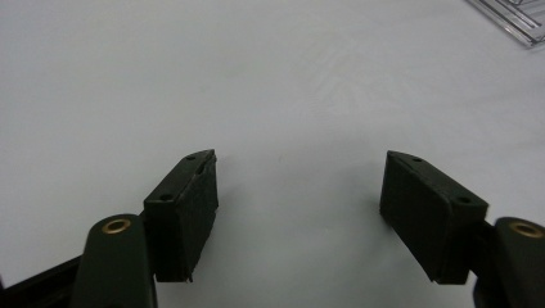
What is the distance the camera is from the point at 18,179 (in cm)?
12.9

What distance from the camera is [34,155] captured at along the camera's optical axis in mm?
134

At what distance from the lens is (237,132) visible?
13.5 cm

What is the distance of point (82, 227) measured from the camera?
0.112 m

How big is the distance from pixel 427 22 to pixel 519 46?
0.164 ft

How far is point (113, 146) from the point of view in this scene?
133 mm

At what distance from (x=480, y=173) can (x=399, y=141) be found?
0.117 ft

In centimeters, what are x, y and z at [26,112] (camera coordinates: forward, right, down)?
(14.8, -13.1, -2.2)

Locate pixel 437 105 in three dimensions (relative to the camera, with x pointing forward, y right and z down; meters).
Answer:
(0.137, 0.081, -0.024)

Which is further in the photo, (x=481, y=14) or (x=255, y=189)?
(x=481, y=14)

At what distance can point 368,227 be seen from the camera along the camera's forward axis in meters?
0.102

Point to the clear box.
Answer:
[513, 19]

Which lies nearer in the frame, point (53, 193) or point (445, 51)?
point (53, 193)

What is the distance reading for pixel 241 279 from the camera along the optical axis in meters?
0.105

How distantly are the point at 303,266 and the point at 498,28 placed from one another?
0.576ft

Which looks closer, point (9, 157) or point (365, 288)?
point (365, 288)

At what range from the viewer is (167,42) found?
16.6 cm

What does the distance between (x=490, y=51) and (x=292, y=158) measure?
128 mm
